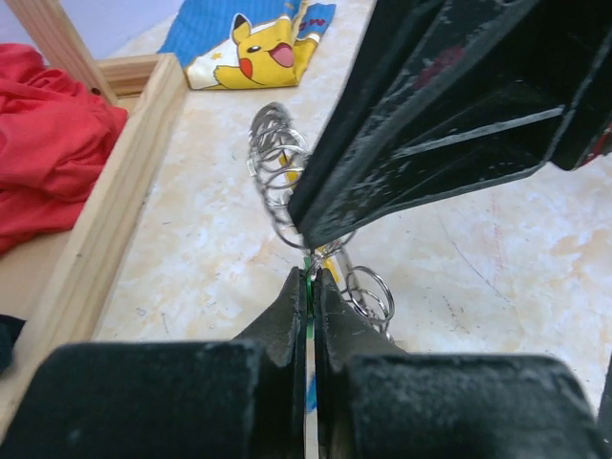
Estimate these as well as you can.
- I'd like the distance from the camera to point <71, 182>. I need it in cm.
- Approximately 34.4 cm.
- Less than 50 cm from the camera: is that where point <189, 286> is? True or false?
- True.
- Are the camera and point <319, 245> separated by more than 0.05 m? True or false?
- True.
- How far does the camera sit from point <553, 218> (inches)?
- Approximately 12.1 in.
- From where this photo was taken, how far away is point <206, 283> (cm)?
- Approximately 31.2 cm.
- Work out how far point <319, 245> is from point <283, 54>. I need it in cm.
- Approximately 40.6 cm.
